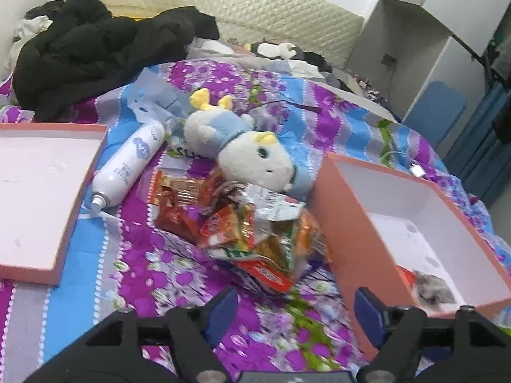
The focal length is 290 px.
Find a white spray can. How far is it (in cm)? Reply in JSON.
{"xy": [119, 173], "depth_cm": 35.6}
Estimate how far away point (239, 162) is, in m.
0.45
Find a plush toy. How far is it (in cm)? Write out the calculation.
Position in the image: (247, 156)
Edge pixels: (223, 176), (261, 131)
Size in pixels = sqrt((261 - 223)^2 + (176 - 131)^2) = 59 px
True size ≈ 10.0 cm
Distance from the camera = focal length * true size / size in pixels = 290 * 10.0 / 59 = 49.2 cm
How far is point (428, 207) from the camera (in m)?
0.64
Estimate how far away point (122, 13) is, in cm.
116.1
